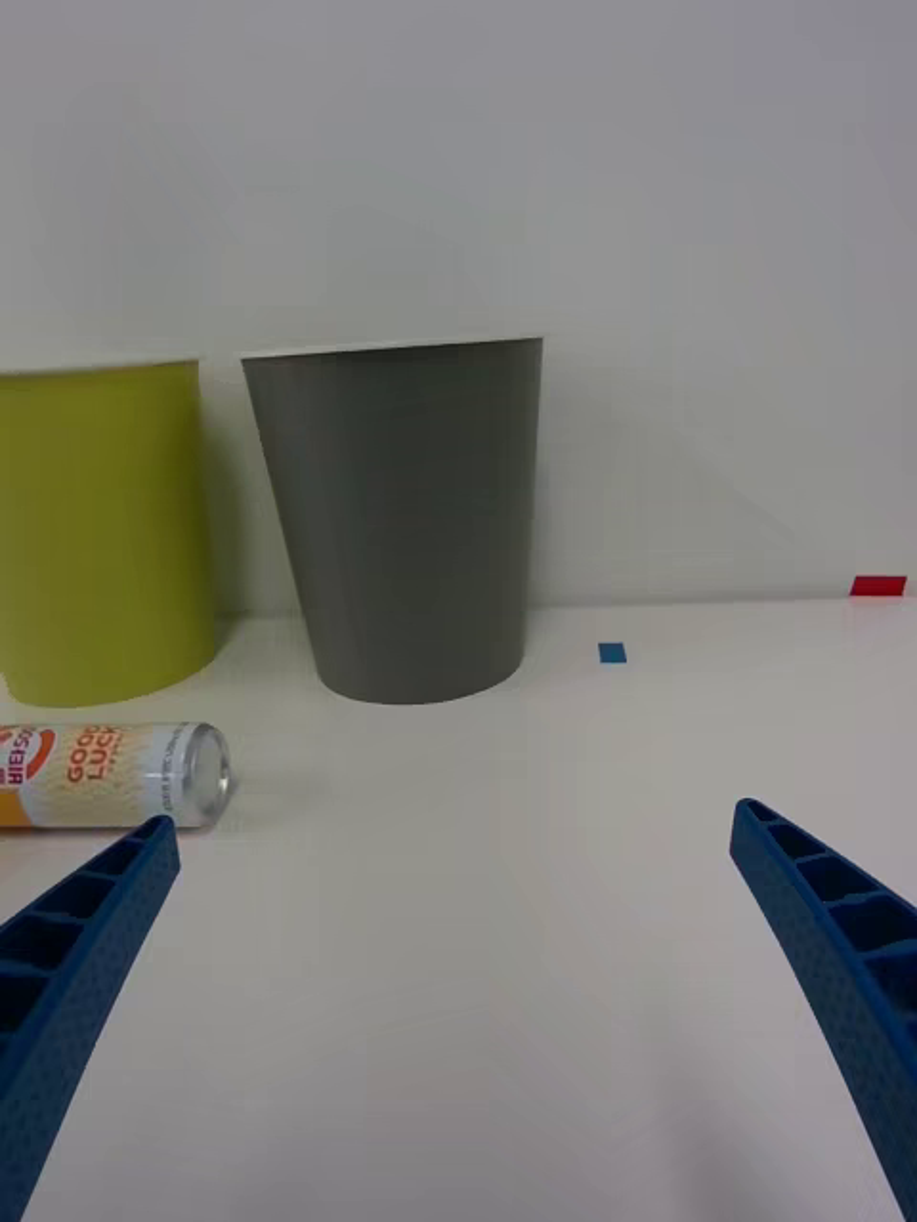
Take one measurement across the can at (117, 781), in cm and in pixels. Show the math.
Real size ≈ 5.1 cm
Endpoints: (117, 726), (117, 829)
Size in the image = 829 - 726 = 103 px
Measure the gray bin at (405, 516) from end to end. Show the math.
Real size ≈ 22.6 cm
Endpoints: (391, 348), (414, 703)
Size in the image = sqrt((414 - 391)^2 + (703 - 348)^2) = 356 px
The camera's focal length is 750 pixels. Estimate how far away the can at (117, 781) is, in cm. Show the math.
Depth = focal length * real size / size in the image = 750 * 5.1 / 103 = 37.1 cm
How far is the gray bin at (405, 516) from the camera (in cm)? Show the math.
Depth = focal length * real size / size in the image = 750 * 22.6 / 356 = 47.6 cm
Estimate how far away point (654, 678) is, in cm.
52.1
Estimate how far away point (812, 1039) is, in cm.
25.1
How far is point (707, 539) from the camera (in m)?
0.639
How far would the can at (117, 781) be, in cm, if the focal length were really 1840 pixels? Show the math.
Depth = focal length * real size / size in the image = 1840 * 5.1 / 103 = 91.1 cm
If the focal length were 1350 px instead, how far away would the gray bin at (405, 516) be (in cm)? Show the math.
Depth = focal length * real size / size in the image = 1350 * 22.6 / 356 = 85.7 cm
